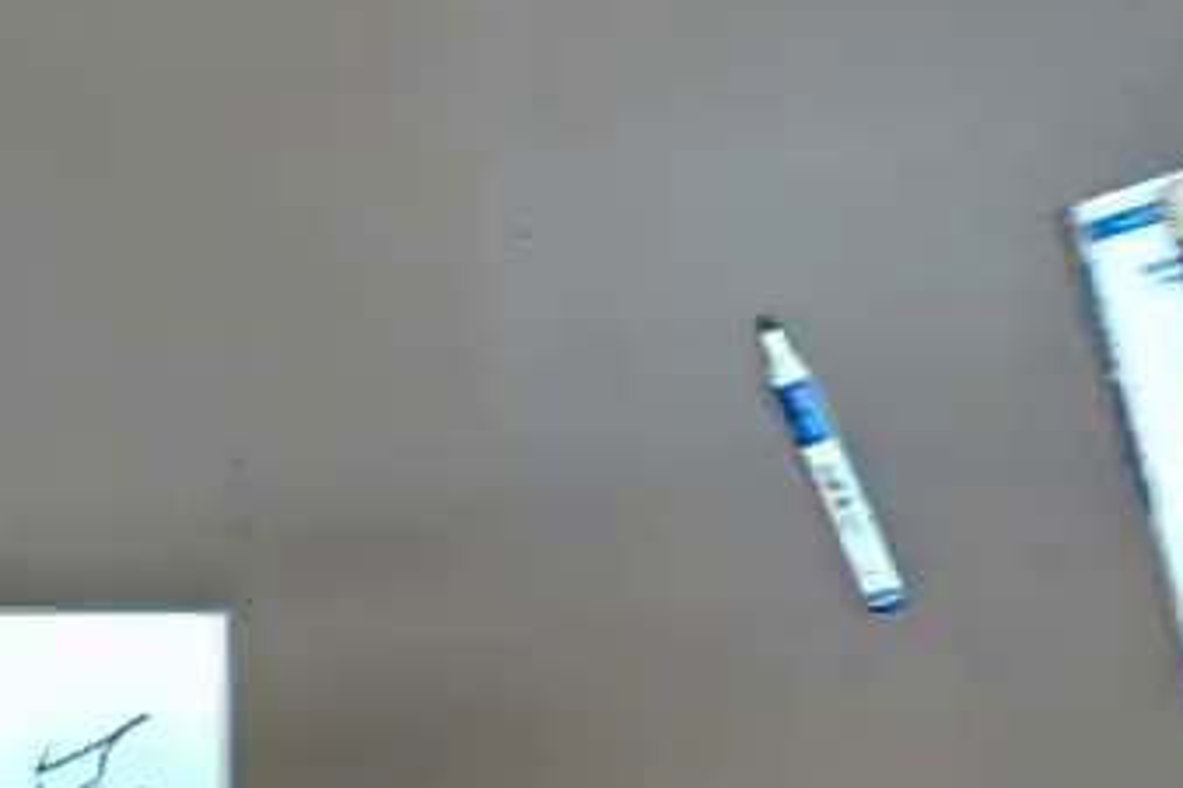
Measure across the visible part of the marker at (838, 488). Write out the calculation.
Real size ≈ 13.8 cm
Edges: (763, 316), (892, 611)
Apparent size = √((892 − 763)² + (611 − 316)²) = 322 px
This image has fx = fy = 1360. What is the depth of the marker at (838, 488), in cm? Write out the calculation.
Distance = focal length × real size / apparent size = 1360 × 13.8 / 322 = 58.3 cm
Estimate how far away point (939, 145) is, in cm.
57.4
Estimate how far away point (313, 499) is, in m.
0.580
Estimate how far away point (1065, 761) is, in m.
0.600
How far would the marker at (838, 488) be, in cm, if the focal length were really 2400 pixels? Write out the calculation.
Distance = focal length × real size / apparent size = 2400 × 13.8 / 322 = 102.9 cm
